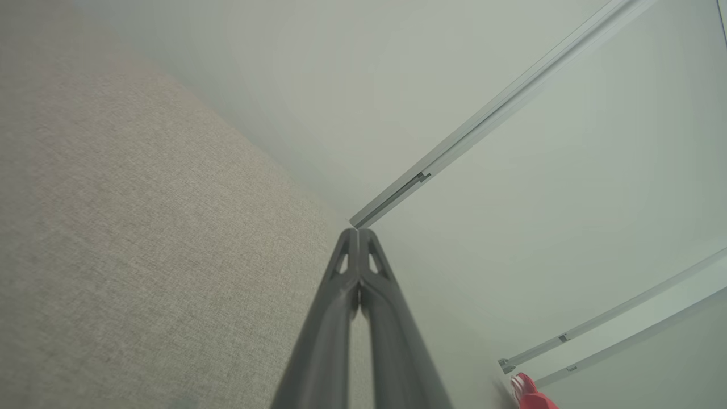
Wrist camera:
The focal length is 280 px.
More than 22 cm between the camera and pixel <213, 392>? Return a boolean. false
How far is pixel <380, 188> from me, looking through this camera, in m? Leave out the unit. 0.795
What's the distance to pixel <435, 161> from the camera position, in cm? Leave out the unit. 77.1
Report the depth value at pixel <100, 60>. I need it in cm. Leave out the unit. 27.2
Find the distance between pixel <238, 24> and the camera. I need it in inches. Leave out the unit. 22.6
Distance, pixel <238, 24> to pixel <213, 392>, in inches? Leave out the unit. 26.9
